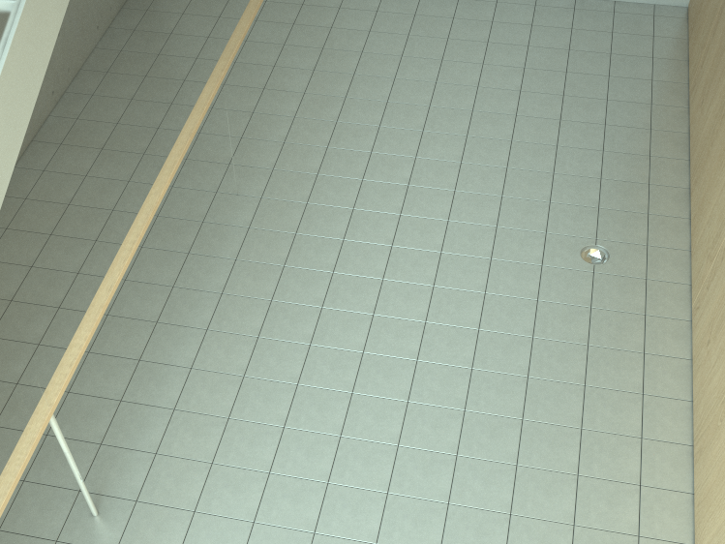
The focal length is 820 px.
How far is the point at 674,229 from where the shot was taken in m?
5.87

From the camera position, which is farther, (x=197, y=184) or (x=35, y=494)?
(x=197, y=184)

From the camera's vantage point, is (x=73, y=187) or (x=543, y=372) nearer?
(x=543, y=372)

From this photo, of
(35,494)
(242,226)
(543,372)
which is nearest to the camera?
(35,494)

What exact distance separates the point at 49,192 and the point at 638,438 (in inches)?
168

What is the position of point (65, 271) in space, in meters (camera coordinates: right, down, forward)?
(-1.92, -0.01, 5.51)

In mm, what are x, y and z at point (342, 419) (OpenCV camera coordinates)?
(-108, 794, 4599)

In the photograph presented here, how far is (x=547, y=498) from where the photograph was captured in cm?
421

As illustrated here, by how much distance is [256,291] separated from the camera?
538cm

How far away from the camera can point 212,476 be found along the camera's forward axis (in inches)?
169

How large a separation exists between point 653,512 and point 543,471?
0.59 meters

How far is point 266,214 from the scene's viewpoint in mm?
5957

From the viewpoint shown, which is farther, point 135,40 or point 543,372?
point 135,40

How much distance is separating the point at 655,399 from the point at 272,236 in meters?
2.65

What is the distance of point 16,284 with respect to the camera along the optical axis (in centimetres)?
541

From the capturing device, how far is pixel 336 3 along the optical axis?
318 inches

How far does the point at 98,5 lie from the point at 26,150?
1666 mm

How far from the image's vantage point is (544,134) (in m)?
6.67

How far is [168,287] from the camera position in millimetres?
5397

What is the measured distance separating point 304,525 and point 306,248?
7.05 ft

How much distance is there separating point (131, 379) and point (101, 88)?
122 inches

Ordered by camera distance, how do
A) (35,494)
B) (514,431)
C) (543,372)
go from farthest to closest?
(543,372) > (514,431) > (35,494)

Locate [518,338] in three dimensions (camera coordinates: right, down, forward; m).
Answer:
(0.93, 0.39, 5.10)
